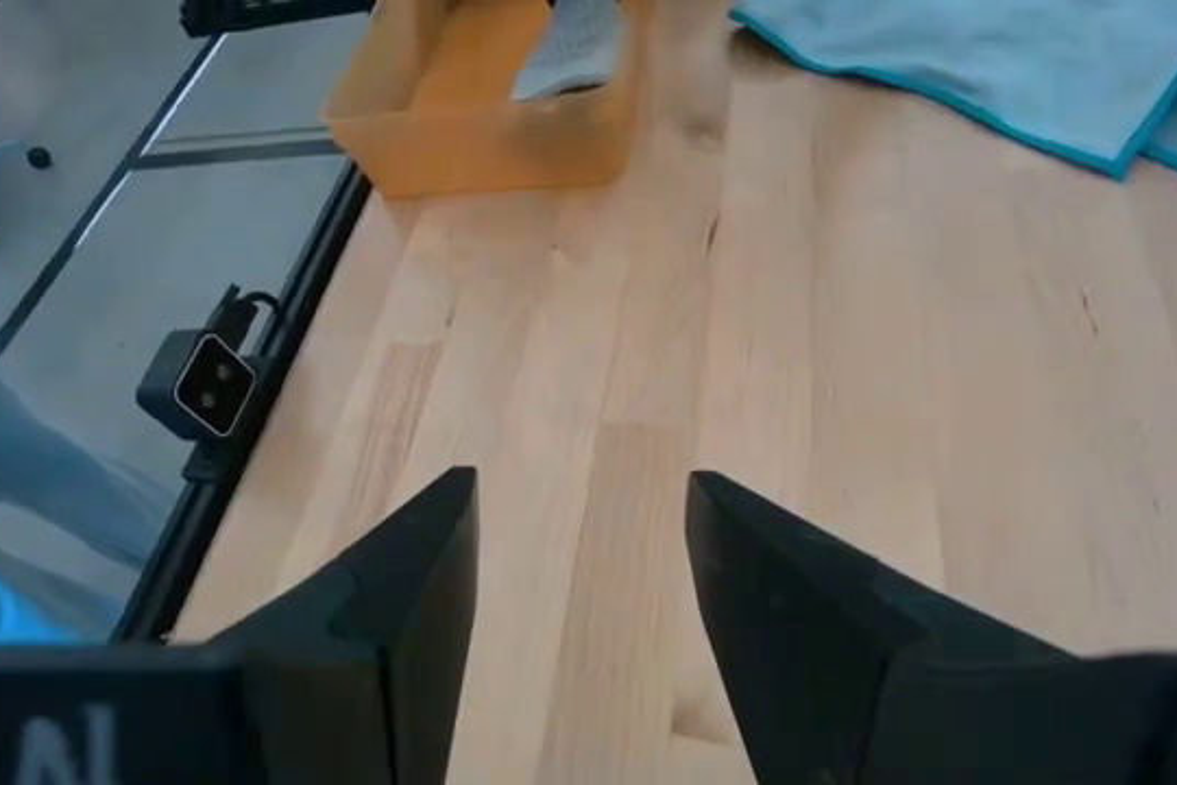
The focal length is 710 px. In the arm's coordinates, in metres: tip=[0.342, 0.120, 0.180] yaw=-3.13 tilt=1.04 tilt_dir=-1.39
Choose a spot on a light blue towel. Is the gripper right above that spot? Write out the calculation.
Light blue towel: pixel (1084, 75)
Where the gripper would land: (694, 750)
Error right in the picture ≈ 0.247 m
Error up in the picture ≈ 0.306 m
Picture right, in the arm's axes = (cos(yaw), sin(yaw)) = (cos(-3.13), sin(-3.13)) = (-1.000, -0.012)
Picture up, in the arm's axes = (-sin(yaw), cos(yaw)) = (0.012, -1.000)
Move = error right × picture right + error up × picture up = 0.247 × (-1.000, -0.012) + 0.306 × (0.012, -1.000) = (-0.243, -0.309) m
Target = tip + move = (0.342, 0.120) + (-0.243, -0.309) = (0.099, -0.189) m
Length of the move = √((-0.243)² + (-0.309)²) = 0.393 m
Lined up (within 0.02 m)? 0.393 ≥ 0.02, so no
